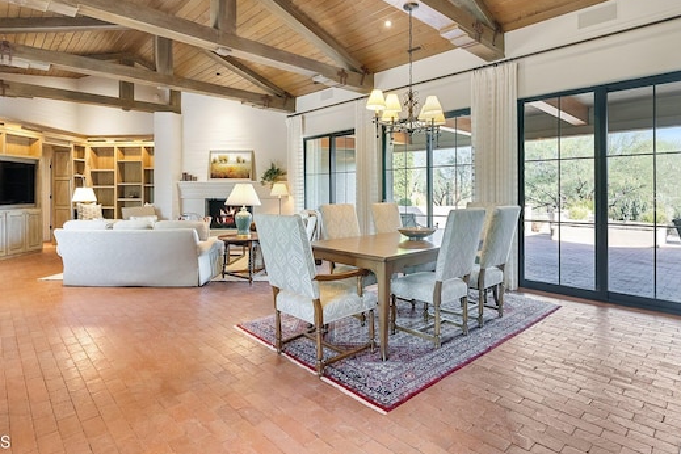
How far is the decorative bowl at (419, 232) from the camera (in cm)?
373.6
